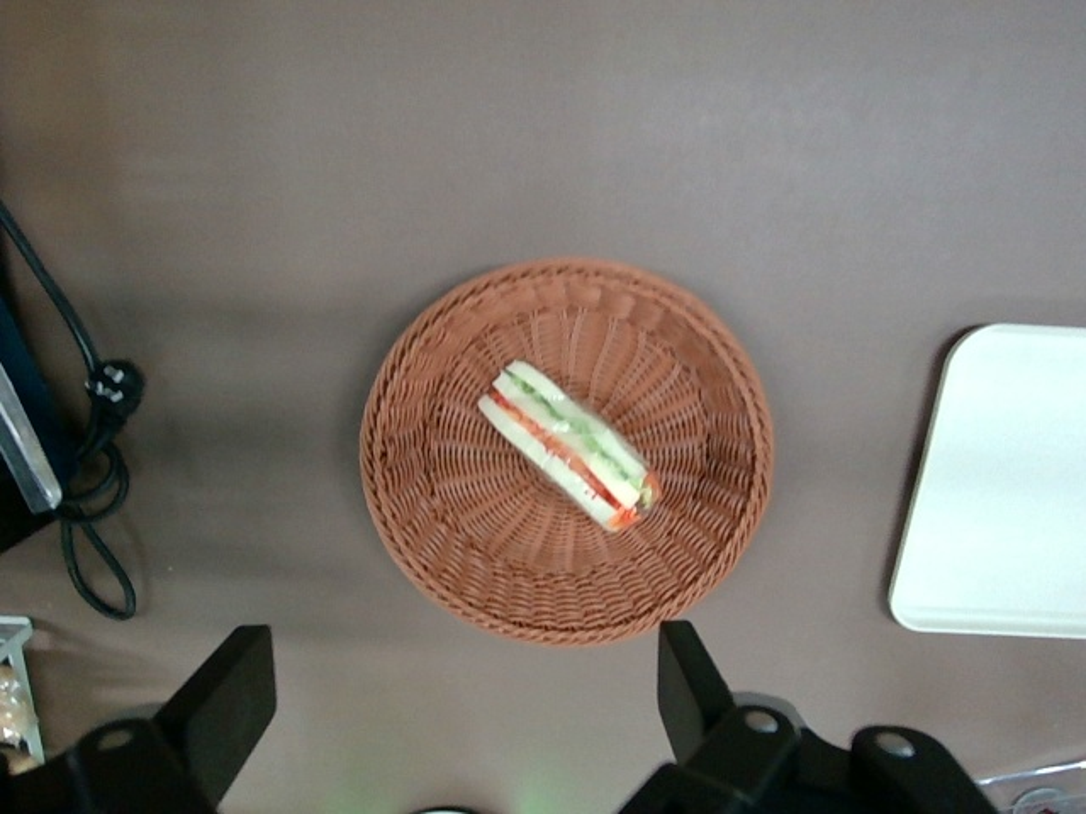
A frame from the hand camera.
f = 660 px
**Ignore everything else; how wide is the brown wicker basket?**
28.9 cm

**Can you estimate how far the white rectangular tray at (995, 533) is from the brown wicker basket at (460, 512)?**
44.1 cm

